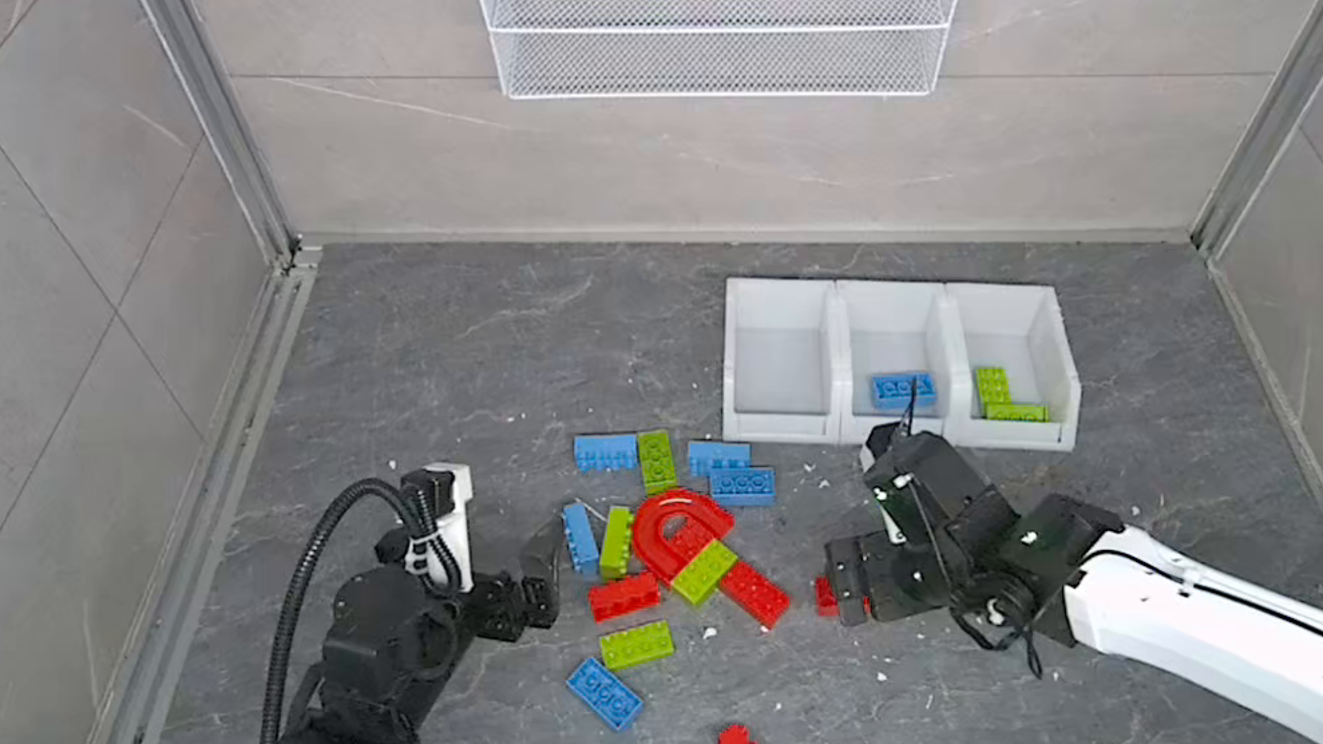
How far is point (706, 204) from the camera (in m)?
1.220
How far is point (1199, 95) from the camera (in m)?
1.113
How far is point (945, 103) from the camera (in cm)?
112.2
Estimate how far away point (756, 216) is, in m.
1.245
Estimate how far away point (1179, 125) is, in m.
1.145
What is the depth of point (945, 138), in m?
1.154
